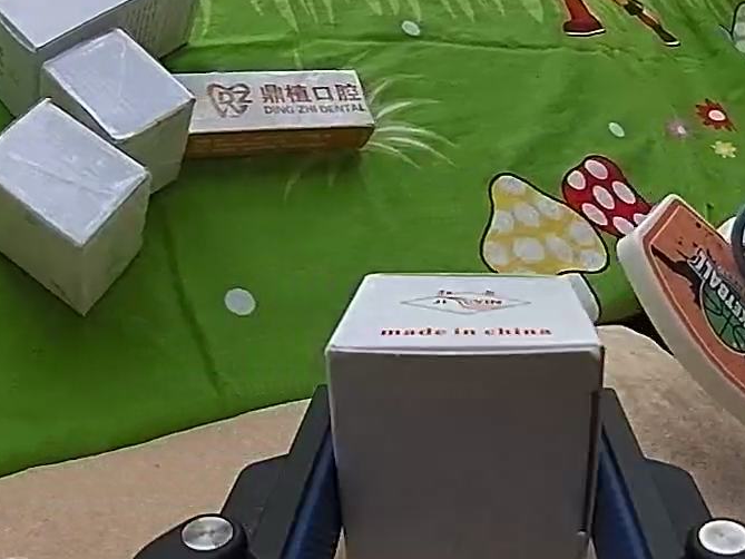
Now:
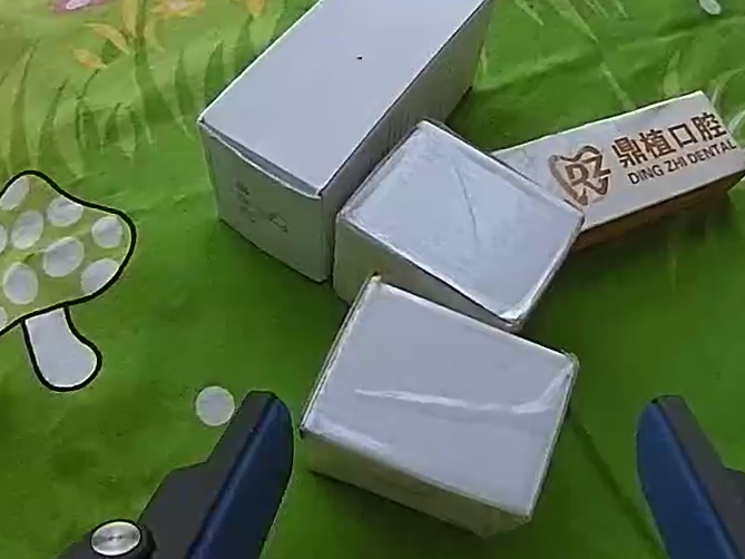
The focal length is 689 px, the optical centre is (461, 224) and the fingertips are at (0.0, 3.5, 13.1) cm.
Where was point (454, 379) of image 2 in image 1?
[68, 161]
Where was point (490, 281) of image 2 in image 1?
[114, 117]
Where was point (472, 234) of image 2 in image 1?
[115, 90]
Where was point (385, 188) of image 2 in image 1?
[75, 55]
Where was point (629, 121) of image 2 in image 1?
[283, 77]
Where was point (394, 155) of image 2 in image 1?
[90, 42]
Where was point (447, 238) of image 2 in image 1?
[99, 89]
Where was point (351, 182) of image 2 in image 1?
[57, 49]
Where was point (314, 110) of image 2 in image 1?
[54, 7]
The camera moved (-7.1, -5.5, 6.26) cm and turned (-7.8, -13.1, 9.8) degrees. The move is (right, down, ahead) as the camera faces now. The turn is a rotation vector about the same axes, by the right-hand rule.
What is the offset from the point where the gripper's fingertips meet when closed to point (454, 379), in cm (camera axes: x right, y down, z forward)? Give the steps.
Same point in image 1: (68, 161)
Lens distortion: large, but it mostly cancels out here
With the camera's turn undone = (68, 161) rotated by (7.8, 13.1, -9.8) degrees = (239, 126)
Parallax in y = 126 − 379 = -253 px
Pixels from centre = 126 − 224 = -98 px
Depth = (focal length × move down − pixels from centre × move ahead) ÷ parallax = (689 × (-5.5) − (-98) × 6.26) ÷ (-253) = (-3789.5 − (-613.48)) ÷ (-253) = -3176.02 ÷ (-253) = 12.6 cm
Right of the camera = (x − centre x) × depth ÷ focal length = (454 − 461) × 12.6 ÷ 689 = -0.1 cm
Down from the camera = (y − centre y) × depth ÷ focal length = (379 − 224) × 12.6 ÷ 689 = 2.8 cm
From the fingertips = (right, down, depth) − fingertips = (-0.1, 2.8, 12.6) − (0.0, 3.5, 13.1) = (-0.1, -0.7, -0.5) cm
Between the fingers? yes
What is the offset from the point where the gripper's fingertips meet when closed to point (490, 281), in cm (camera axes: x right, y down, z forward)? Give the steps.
Same point in image 1: (114, 117)
Lens distortion: too large to triangulate
Depth ≈ 13.6 cm
Right of the camera = (x − centre x) × depth ÷ focal length = (490 − 461) × 13.6 ÷ 689 = 0.6 cm
Down from the camera = (y − centre y) × depth ÷ focal length = (281 − 224) × 13.6 ÷ 689 = 1.1 cm
From the fingertips = (right, down, depth) − fingertips = (0.6, 1.1, 13.6) − (0.0, 3.5, 13.1) = (0.6, -2.4, 0.5) cm
Between the fingers? no
